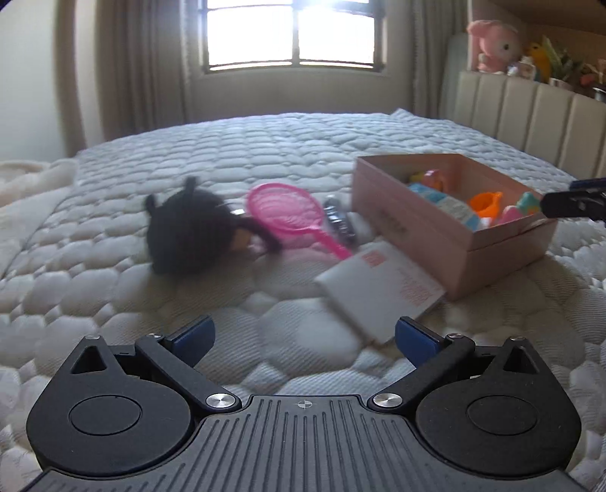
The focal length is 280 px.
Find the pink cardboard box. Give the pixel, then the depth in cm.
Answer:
[417, 223], 23.8 cm

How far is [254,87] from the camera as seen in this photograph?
174.8 cm

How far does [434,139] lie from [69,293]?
0.96 metres

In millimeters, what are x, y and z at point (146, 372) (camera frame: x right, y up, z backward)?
(-54, -42, -80)

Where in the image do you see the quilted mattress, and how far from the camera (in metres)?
[265, 151], 0.595 metres

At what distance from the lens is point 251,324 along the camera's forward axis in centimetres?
20.0

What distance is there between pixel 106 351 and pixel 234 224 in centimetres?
19.0

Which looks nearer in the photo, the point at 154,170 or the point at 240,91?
the point at 154,170

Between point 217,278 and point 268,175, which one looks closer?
point 217,278

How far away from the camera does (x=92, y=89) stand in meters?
0.99

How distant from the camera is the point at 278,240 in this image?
270 mm

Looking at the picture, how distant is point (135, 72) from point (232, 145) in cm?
150.7

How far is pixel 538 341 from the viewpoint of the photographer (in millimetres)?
163

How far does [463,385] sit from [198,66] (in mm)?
2140

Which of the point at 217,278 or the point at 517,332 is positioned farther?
the point at 217,278

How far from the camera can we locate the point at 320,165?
20.15 inches

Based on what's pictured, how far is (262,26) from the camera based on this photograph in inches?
61.91

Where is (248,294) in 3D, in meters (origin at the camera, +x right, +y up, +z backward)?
(-0.045, -0.037, -0.228)

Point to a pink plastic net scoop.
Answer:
[288,212]

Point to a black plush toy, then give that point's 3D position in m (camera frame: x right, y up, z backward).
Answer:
(193,227), at (-0.089, 0.018, -0.218)

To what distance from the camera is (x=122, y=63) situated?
131.2 centimetres
